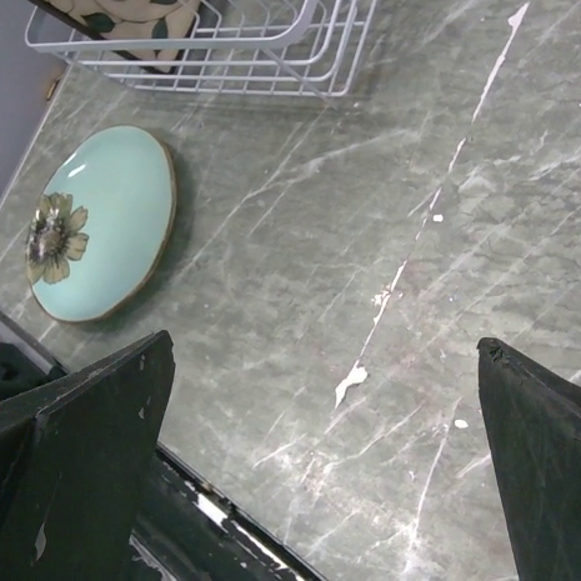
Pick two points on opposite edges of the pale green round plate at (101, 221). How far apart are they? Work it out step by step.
Physical size ~ 19.6 cm
Edge pixels: (63, 320), (140, 129)
Size in the image = sqrt((140 - 63)**2 + (320 - 129)**2) = 206 px
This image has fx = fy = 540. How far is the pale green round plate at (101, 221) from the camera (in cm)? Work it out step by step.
Distance = focal length * physical size / size in the image = 540 * 19.6 / 206 = 51.4 cm
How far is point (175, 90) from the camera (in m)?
0.538
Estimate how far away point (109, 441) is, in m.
0.109
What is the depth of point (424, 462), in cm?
35.0
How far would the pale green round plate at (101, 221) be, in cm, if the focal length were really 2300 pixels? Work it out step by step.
Distance = focal length * physical size / size in the image = 2300 * 19.6 / 206 = 218.8 cm
